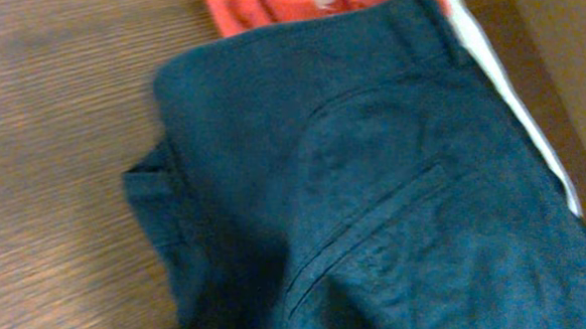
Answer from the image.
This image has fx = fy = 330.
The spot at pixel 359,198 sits 172 mm from the camera.
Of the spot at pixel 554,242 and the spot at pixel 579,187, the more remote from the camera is the spot at pixel 579,187.
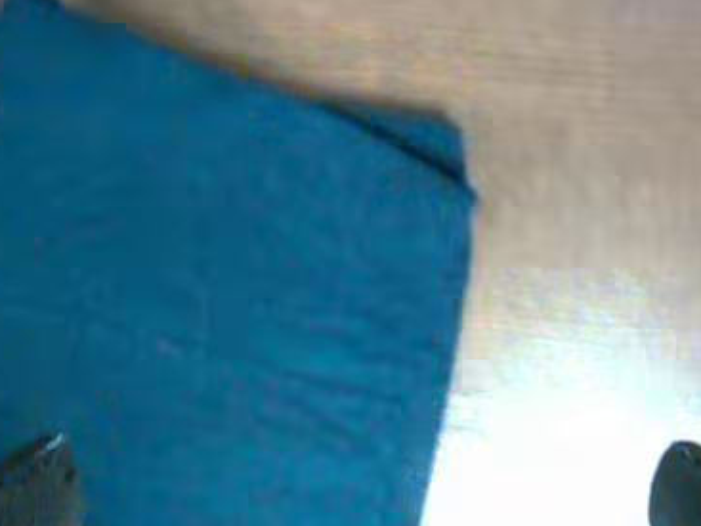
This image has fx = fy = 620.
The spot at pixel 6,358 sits 309 mm from the camera.
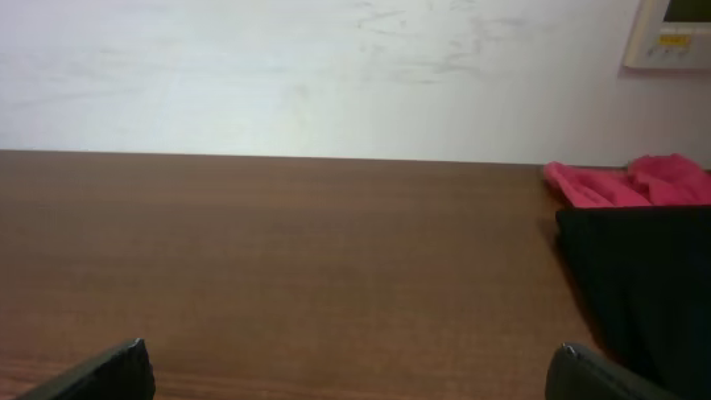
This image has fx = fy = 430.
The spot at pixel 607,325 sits 325 mm from the camera.
